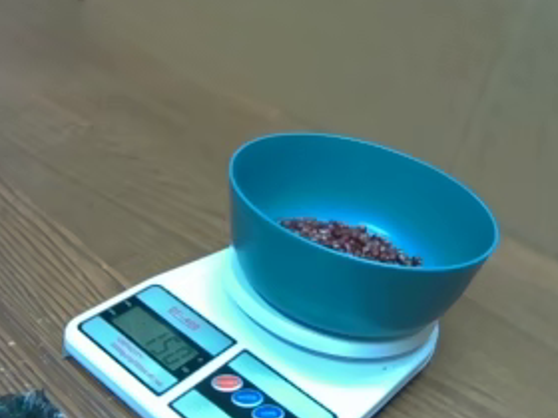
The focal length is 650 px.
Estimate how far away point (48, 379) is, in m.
0.329
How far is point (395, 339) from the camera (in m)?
0.371
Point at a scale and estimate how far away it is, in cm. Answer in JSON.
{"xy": [254, 387], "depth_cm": 33.9}
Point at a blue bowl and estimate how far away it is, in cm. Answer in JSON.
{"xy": [303, 176], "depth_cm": 45.9}
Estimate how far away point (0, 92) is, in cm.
62.2
